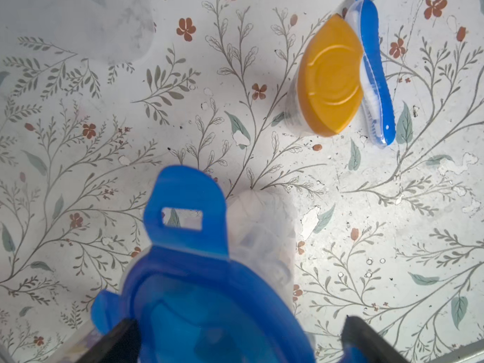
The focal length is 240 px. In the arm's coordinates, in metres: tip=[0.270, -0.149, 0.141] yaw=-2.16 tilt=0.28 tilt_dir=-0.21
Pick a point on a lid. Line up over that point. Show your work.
Lid: pixel (329, 82)
Spot straight below the gripper: (248, 329)
Offset right in the image: about 0.031 m
Offset up in the image: about 0.093 m
Image right, in the arm's axes = (cos(yaw), sin(yaw)) = (cos(-2.16), sin(-2.16)) = (-0.556, -0.831)
Image up, in the arm's axes = (-sin(yaw), cos(yaw)) = (0.831, -0.556)
Move = offset right * image right + offset up * image up = 0.031 * (-0.556, -0.831) + 0.093 * (0.831, -0.556) = (0.060, -0.077) m
New position = tip + move = (0.270, -0.149) + (0.060, -0.077) = (0.330, -0.226) m
Length of the move = sqrt(0.060^2 + (-0.077)^2) = 0.098 m
Lined up to begin with (within 0.02 m)? 0.098 >= 0.02, so no
